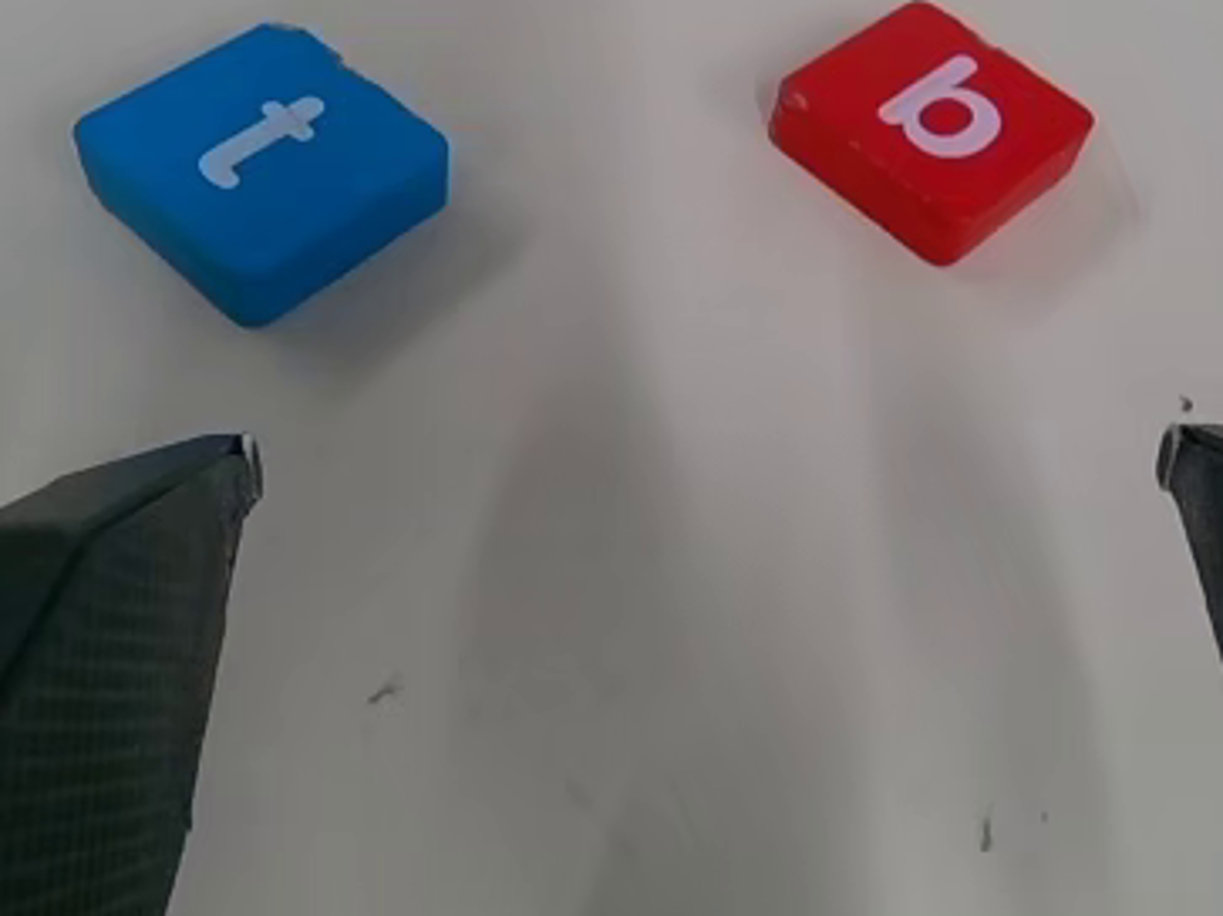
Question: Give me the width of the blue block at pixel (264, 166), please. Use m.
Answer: 0.031 meters

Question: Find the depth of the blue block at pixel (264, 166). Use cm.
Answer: 14.6 centimeters

